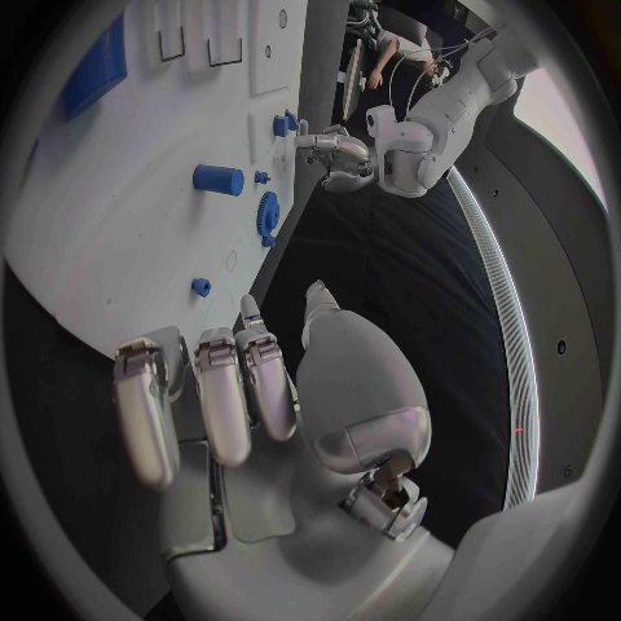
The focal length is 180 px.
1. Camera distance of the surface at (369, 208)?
110.6 centimetres
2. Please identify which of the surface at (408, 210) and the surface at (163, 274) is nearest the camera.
The surface at (163, 274)
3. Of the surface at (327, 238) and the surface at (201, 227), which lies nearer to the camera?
The surface at (201, 227)
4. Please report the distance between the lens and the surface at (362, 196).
116.4 centimetres
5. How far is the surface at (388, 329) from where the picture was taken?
76.4 centimetres
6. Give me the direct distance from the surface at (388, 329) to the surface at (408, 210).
100.5 centimetres
